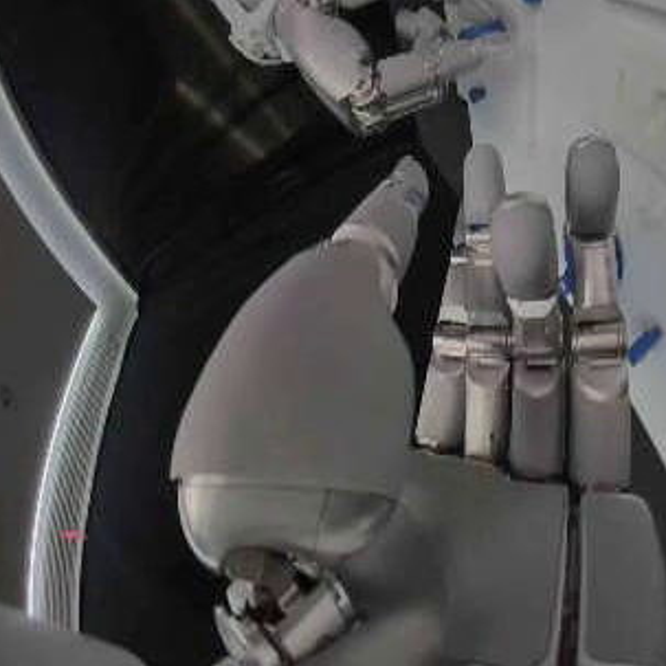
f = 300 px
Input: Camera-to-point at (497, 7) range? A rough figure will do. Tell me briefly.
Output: Looks like 15 cm.
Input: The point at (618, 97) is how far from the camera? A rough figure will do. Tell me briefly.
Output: Estimated at 8 cm.
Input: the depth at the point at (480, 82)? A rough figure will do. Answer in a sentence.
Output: It's about 21 cm away.
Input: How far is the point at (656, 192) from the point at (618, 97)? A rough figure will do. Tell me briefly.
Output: roughly 5 cm
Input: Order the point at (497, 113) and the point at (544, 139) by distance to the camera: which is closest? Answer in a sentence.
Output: Pretty sure it's the point at (544, 139).
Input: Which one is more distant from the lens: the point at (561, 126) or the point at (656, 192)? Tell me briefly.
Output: Probably the point at (561, 126).
